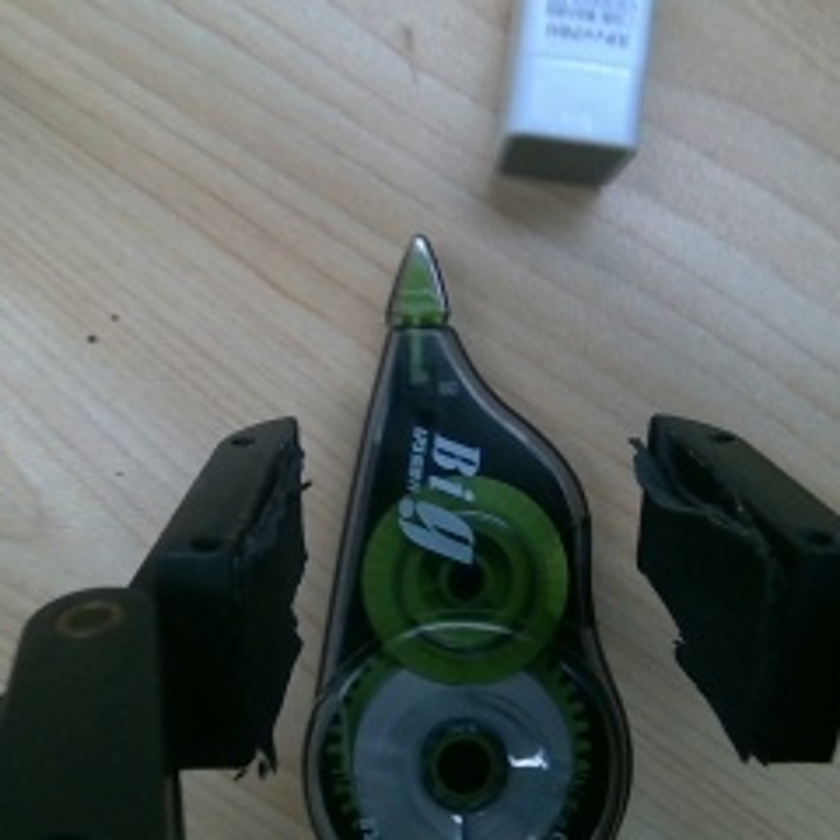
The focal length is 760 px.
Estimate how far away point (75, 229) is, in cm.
12.8
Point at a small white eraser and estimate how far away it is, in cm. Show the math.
Position in the image: (575, 78)
Edge pixels: (510, 81), (642, 96)
Size in pixels = sqrt((642 - 510)**2 + (96 - 81)**2) = 133 px
Real size ~ 1.9 cm
Distance from the camera = focal length * real size / size in pixels = 760 * 1.9 / 133 = 10.9 cm
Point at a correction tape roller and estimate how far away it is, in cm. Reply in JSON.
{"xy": [463, 614], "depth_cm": 8.8}
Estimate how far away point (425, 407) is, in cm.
9.2
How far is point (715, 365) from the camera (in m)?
0.130
